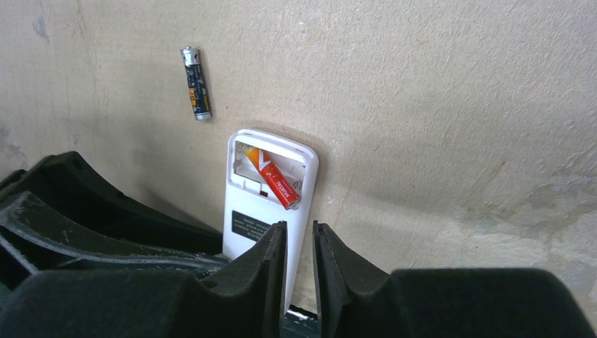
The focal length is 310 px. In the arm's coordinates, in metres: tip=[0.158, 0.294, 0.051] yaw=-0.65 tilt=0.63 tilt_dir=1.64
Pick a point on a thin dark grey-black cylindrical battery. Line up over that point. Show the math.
Thin dark grey-black cylindrical battery: pixel (198, 88)
Where the gripper would land: (329, 196)
Offset right in the image ≈ -0.081 m
Offset up in the image ≈ 0.060 m
Image right, in the arm's axes = (cos(yaw), sin(yaw)) = (cos(-0.65), sin(-0.65)) = (0.796, -0.605)
Image up, in the arm's axes = (-sin(yaw), cos(yaw)) = (0.605, 0.796)
Move = offset right * image right + offset up * image up = -0.081 * (0.796, -0.605) + 0.060 * (0.605, 0.796) = (-0.028, 0.097) m
New position = tip + move = (0.158, 0.294) + (-0.028, 0.097) = (0.130, 0.391) m
Distance to move = sqrt((-0.028)^2 + 0.097^2) = 0.101 m
Lined up to begin with (within 0.02 m)? 0.101 >= 0.02, so no
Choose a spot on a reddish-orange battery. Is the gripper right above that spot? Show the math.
Reddish-orange battery: pixel (288, 197)
Where the gripper would land: (329, 196)
Offset right in the image ≈ -0.017 m
Offset up in the image ≈ 0.004 m
Image right, in the arm's axes = (cos(yaw), sin(yaw)) = (cos(-0.65), sin(-0.65)) = (0.796, -0.605)
Image up, in the arm's axes = (-sin(yaw), cos(yaw)) = (0.605, 0.796)
Move = offset right * image right + offset up * image up = -0.017 * (0.796, -0.605) + 0.004 * (0.605, 0.796) = (-0.011, 0.013) m
New position = tip + move = (0.158, 0.294) + (-0.011, 0.013) = (0.147, 0.307) m
Distance to move = sqrt((-0.011)^2 + 0.013^2) = 0.017 m
Lined up (within 0.02 m)? 0.017 < 0.02, so yes
